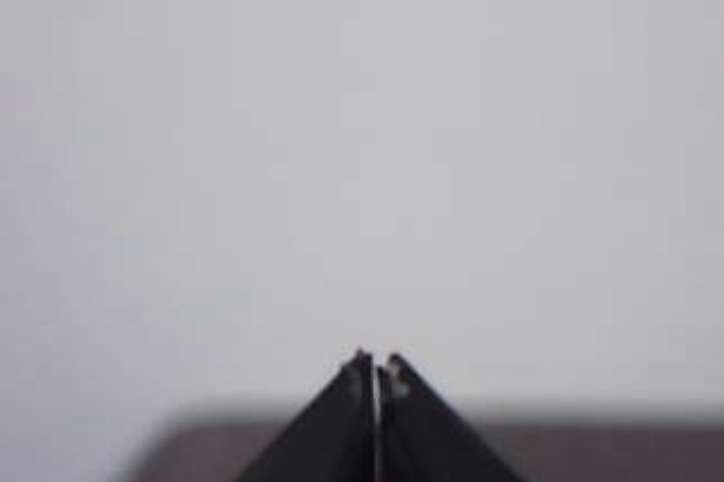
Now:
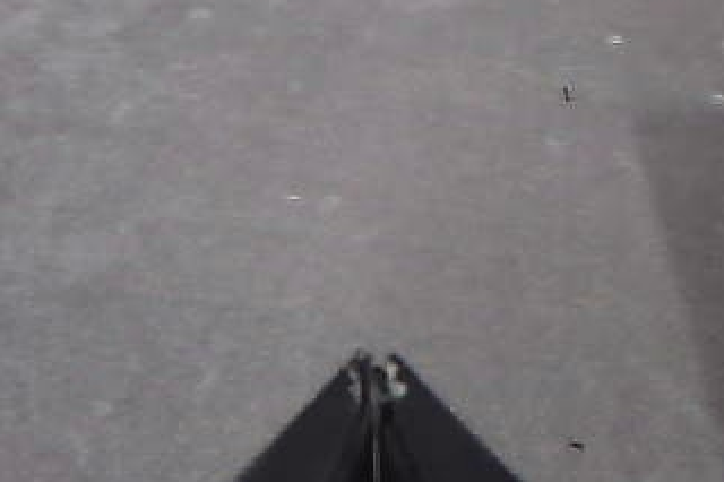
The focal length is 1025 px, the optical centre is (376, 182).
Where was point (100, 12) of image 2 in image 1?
out of view
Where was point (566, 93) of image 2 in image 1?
out of view
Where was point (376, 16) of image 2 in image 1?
out of view
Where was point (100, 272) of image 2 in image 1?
out of view
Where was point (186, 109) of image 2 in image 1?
out of view
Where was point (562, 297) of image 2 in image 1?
out of view
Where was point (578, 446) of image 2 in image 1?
out of view
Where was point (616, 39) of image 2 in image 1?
out of view
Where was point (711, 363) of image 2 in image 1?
out of view
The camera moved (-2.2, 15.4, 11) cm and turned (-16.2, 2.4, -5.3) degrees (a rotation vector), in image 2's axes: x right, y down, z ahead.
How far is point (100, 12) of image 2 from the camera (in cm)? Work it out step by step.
In image 1: out of view, so can't triangulate
Depth ≈ 57.1 cm
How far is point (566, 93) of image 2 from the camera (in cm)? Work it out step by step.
In image 1: out of view, so can't triangulate
Depth ≈ 50.0 cm
